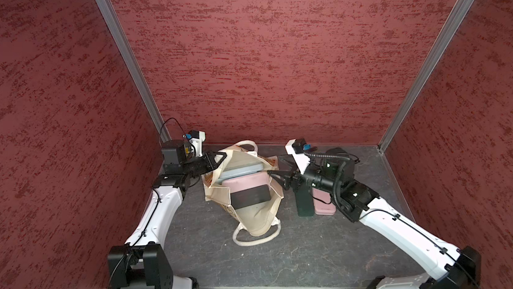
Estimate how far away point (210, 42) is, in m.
0.842
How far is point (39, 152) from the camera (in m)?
0.552
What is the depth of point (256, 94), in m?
1.017
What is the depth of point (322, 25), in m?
0.798
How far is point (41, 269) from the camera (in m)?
0.559
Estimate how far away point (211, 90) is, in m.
1.003
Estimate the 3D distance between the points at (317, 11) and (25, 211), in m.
1.004
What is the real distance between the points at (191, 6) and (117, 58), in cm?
34.8
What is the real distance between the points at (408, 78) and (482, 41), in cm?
27.3
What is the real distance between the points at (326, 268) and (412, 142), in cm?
69.3
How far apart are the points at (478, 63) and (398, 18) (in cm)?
29.7
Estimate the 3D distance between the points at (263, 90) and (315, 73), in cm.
23.5
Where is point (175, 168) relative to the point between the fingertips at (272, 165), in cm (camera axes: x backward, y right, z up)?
4.6, -27.7, -0.7
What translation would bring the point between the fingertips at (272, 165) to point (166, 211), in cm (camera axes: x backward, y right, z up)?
16.2, -25.0, -10.7
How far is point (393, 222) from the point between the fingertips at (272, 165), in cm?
34.5
